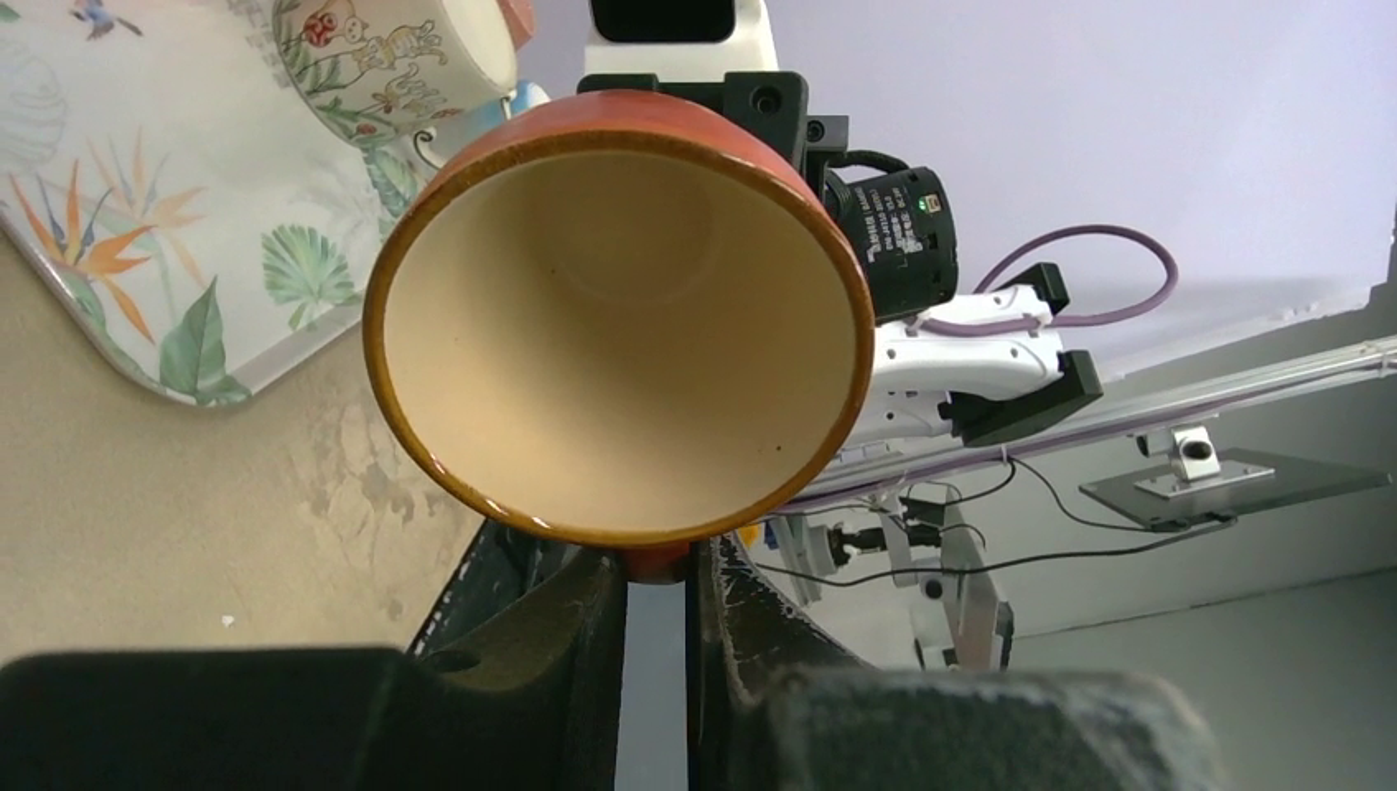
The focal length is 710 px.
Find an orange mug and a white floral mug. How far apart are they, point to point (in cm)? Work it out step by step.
Orange mug: pixel (618, 308), depth ≈ 13.1 cm
White floral mug: pixel (394, 61), depth ≈ 42.3 cm
Offset in the image plane ≈ 25.6 cm
Depth offset = 42.3 - 13.1 = 29.2 cm
Straight-line distance = √(offset in the image plane² + depth offset²) = √(25.6² + 29.2²) = 38.8 cm
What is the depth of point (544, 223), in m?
0.118
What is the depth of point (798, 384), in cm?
11.2
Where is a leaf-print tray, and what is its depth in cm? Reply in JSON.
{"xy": [196, 213], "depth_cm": 34.8}
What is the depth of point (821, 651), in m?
0.075
